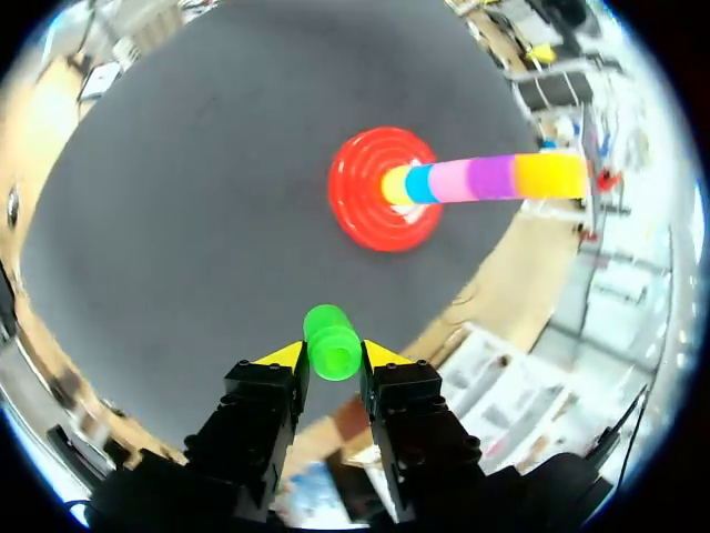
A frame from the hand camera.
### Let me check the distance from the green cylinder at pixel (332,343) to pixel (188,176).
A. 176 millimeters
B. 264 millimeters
B

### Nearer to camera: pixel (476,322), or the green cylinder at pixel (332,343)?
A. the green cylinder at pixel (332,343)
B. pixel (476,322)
A

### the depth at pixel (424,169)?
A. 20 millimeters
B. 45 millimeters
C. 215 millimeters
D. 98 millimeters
C

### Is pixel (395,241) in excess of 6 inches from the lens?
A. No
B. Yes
B

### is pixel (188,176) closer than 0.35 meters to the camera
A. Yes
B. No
A

